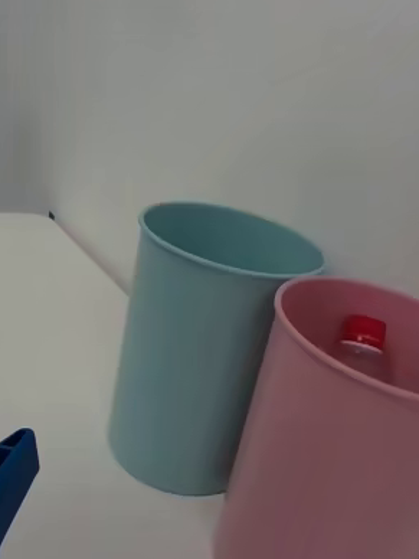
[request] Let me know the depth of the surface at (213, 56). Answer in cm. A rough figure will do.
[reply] around 66 cm
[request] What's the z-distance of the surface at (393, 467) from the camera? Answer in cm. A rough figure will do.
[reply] around 32 cm
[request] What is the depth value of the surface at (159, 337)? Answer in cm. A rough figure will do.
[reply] around 45 cm
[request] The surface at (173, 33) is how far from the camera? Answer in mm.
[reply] around 729 mm
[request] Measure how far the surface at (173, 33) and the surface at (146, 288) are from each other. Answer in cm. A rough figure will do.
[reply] around 42 cm
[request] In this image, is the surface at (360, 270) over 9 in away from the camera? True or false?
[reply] true
